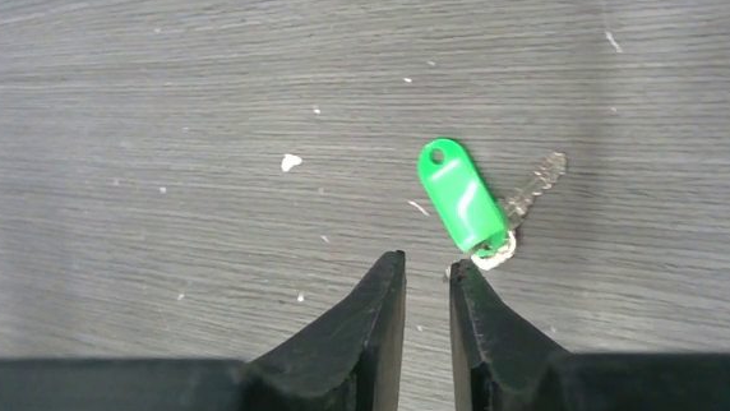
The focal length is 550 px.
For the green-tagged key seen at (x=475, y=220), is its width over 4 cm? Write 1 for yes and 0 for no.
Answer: 0
